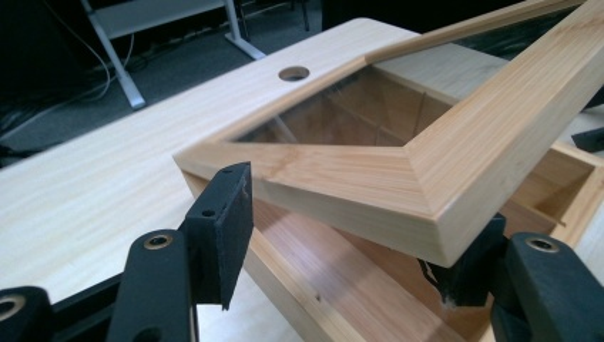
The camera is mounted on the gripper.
Quick sanity check: the box wall at [335, 284] more than 40 cm out from the camera? Write 1 for yes and 0 for no. -> 0
How distant is the box wall at [335, 284] from the spot at pixel [89, 34]? -> Just about 234.3 cm.
What is the depth value of the spot at pixel [160, 99]? -> Roughly 172.3 cm from the viewpoint.
Give me the depth of the spot at pixel [299, 93]. -> About 30.1 cm from the camera.
In this picture, how far from the camera is the spot at pixel [255, 265]? -> I'd say 21.2 cm.
How far off is the spot at pixel [89, 34] from whoever took this picture? -> Estimated at 191.4 cm.
